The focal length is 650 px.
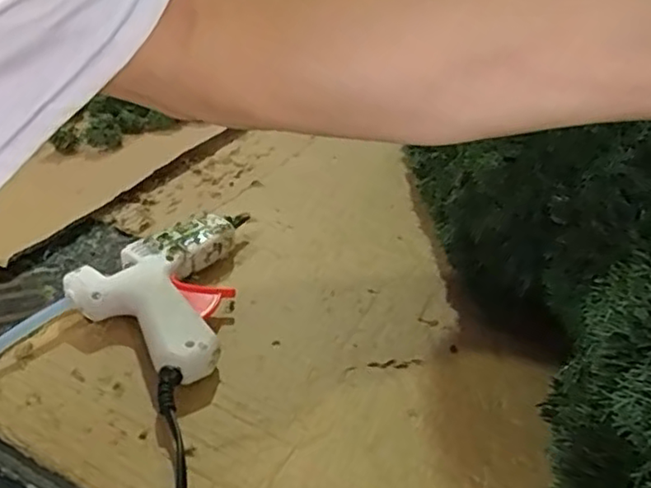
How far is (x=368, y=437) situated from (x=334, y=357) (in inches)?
2.40

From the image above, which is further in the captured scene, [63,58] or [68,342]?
[68,342]

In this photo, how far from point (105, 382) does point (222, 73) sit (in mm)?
192

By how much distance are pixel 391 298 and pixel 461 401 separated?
0.093m

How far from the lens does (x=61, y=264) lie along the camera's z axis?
0.451 metres

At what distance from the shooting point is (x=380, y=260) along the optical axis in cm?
46.4

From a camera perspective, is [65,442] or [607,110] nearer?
[607,110]

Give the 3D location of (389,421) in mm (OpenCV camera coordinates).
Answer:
(33, 92, 336)

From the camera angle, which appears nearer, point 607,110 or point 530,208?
point 607,110

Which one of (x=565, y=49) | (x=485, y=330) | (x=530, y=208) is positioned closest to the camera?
(x=565, y=49)

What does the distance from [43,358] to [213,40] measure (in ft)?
0.725

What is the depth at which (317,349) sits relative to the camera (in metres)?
0.382

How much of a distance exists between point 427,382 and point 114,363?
0.576 feet

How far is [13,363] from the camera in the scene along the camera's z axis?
361mm

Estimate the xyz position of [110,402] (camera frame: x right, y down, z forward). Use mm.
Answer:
(-113, 83, 340)

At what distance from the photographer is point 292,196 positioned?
20.72 inches

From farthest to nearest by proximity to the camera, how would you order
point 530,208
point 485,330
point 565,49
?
1. point 485,330
2. point 530,208
3. point 565,49

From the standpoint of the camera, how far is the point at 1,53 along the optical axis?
0.216 m

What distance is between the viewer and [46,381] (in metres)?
0.349

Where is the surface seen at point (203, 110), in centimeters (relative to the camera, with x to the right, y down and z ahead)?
(-4.9, -5.4, 26.1)

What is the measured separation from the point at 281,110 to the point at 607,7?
0.390 feet

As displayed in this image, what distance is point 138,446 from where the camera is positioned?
31.8 cm

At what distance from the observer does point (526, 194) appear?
349mm
